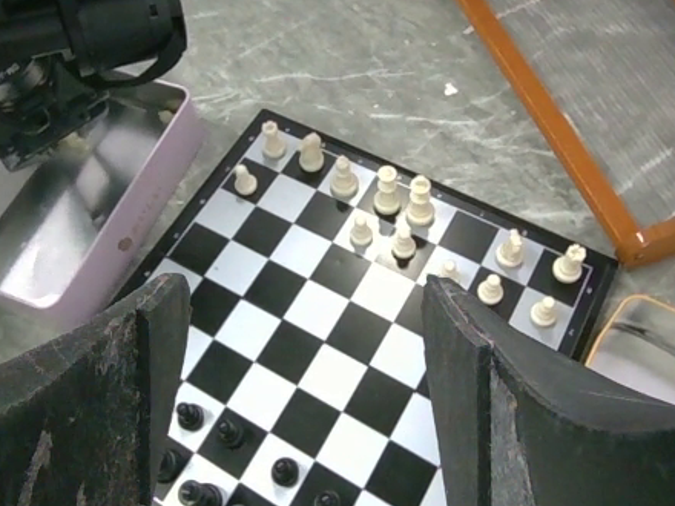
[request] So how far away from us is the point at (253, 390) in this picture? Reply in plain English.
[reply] Estimated at 41.2 centimeters.
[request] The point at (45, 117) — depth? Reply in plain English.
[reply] Around 40.8 centimeters.
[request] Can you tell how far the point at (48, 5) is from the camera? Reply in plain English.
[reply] Around 30.5 centimeters.
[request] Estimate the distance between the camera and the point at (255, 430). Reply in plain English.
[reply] Around 40.0 centimeters.
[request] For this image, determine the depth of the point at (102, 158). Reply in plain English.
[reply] I'd say 52.0 centimeters.
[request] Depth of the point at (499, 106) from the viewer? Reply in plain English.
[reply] The camera is 52.2 centimeters from the point at (499, 106).
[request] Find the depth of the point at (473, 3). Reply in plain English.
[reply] 54.8 centimeters from the camera.
